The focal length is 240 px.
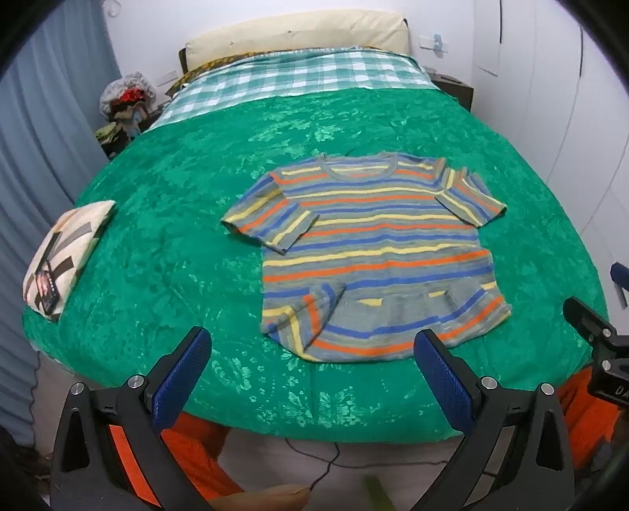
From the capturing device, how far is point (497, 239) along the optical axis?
1.125ft

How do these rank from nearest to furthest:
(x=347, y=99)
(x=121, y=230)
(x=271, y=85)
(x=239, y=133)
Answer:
1. (x=121, y=230)
2. (x=239, y=133)
3. (x=347, y=99)
4. (x=271, y=85)

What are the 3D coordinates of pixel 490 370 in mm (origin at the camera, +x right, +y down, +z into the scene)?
(232, 144, 225)

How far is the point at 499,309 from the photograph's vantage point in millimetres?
266

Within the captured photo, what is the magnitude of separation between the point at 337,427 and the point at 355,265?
21.8 centimetres

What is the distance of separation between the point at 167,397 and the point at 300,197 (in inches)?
16.64

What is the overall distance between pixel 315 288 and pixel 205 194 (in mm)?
358

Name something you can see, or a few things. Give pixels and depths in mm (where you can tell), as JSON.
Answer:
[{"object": "small grey knit T-shirt", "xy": [377, 251], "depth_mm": 354}, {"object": "teal-and-white checked blanket", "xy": [298, 77], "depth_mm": 1109}, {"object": "plain cream pillow", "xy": [298, 35]}, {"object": "shiny emerald-green floral-embossed bedspread", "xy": [177, 244], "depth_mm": 419}]

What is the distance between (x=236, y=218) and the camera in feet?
1.262

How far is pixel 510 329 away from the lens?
0.822 feet

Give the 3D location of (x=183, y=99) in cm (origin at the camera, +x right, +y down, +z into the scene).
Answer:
(-86.1, -107.2, 119.7)

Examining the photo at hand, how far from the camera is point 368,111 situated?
0.723 metres

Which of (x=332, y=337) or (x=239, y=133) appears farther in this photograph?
(x=239, y=133)

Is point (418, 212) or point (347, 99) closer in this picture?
point (418, 212)

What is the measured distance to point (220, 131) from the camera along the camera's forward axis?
766 millimetres

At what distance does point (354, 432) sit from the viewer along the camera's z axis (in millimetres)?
219

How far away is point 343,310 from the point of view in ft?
0.999

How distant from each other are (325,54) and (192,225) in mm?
1471
